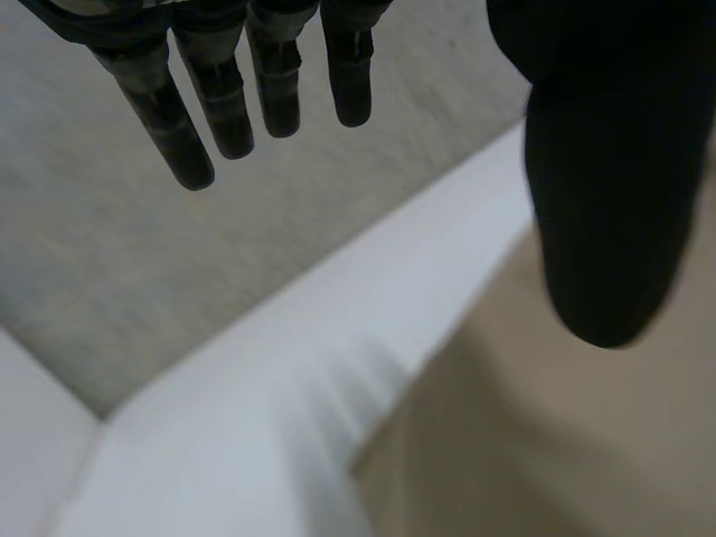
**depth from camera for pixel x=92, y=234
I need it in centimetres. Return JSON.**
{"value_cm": 51.2}

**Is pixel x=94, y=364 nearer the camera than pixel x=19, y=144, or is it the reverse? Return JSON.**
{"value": "pixel x=19, y=144"}

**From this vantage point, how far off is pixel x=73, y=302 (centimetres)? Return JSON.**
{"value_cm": 52.1}

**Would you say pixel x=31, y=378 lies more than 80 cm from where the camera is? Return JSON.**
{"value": false}

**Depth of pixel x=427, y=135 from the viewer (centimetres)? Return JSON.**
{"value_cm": 62.7}

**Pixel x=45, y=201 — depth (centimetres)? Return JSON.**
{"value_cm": 49.0}

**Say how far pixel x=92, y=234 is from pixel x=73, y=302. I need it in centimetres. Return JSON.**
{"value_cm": 8.6}

